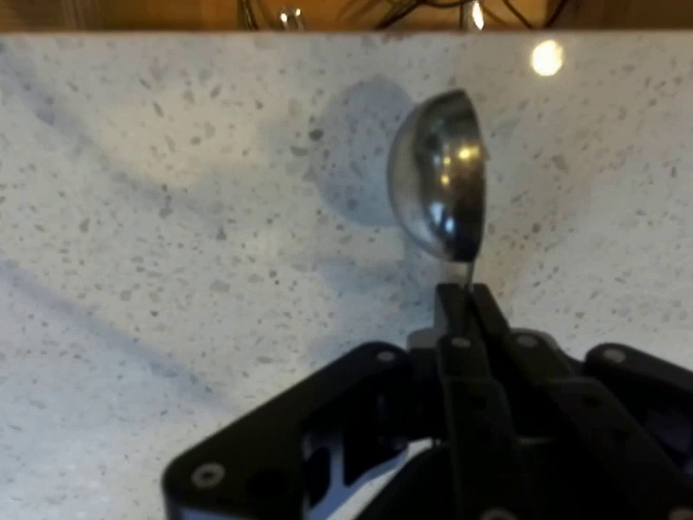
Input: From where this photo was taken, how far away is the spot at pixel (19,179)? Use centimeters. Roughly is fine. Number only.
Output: 14
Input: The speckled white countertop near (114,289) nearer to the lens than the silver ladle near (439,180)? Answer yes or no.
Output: no
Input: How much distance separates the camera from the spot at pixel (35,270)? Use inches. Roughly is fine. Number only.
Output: 6
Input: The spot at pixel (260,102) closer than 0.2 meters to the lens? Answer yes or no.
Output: yes
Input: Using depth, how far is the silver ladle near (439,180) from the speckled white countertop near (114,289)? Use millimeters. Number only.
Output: 96
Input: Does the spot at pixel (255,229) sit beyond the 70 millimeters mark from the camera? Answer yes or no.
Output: yes
